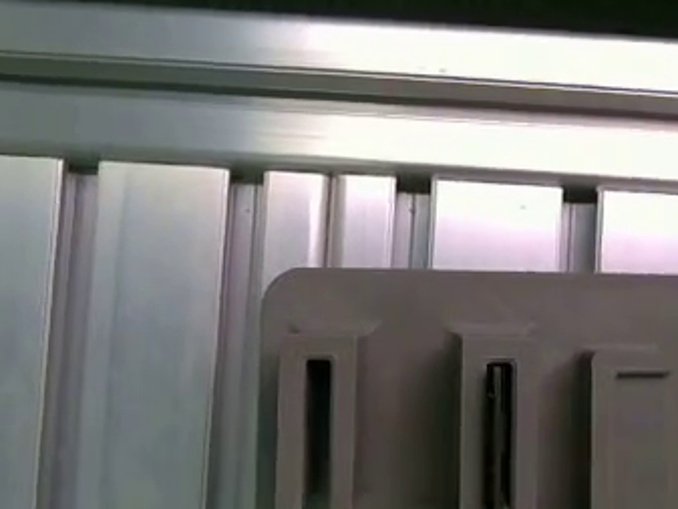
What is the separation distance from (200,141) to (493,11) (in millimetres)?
871

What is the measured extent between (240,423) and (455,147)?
8.1 centimetres

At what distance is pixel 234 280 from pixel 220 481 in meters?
0.047

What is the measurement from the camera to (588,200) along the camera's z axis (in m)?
0.186

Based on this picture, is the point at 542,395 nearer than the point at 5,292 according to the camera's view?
Yes

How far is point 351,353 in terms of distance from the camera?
16.3cm

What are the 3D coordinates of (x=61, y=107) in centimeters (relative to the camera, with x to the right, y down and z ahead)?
(-6.5, -3.4, 19.7)

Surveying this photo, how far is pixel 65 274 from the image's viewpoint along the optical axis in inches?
7.67

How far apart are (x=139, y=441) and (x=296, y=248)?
57 mm

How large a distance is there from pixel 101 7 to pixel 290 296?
8.2 centimetres

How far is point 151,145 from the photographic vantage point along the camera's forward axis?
0.194 metres

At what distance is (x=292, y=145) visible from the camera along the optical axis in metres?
0.191

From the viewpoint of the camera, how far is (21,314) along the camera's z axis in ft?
0.637

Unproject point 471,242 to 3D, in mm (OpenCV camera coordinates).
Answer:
(31, -3, 185)

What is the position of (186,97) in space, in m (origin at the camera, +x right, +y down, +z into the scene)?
(-0.035, -0.037, 0.194)

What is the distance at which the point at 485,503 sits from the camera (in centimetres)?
16.4

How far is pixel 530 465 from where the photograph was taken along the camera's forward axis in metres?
0.158

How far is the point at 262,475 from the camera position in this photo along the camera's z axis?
18.2 cm

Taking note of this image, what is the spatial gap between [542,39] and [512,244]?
0.162ft
